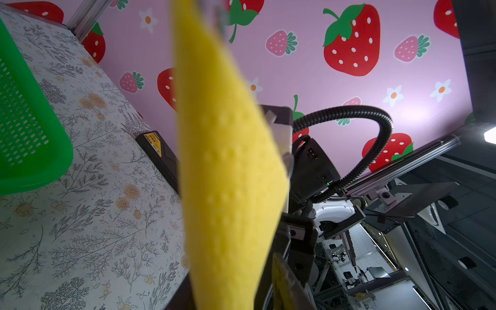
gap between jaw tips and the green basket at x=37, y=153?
334mm
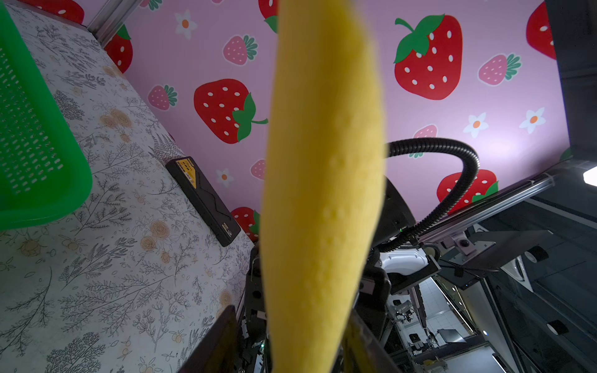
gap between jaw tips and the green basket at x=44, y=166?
338mm
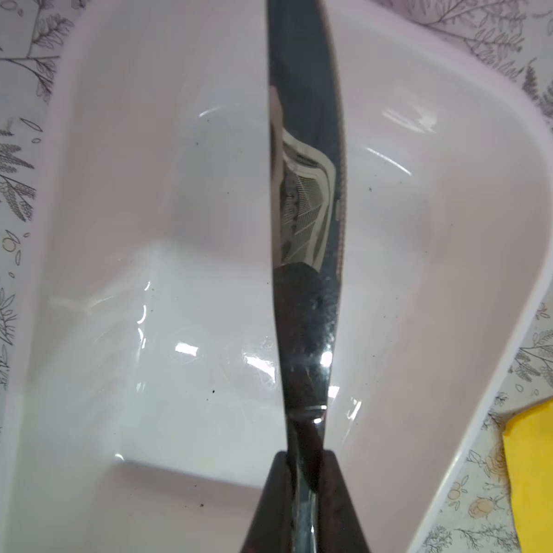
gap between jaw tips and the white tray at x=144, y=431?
124mm
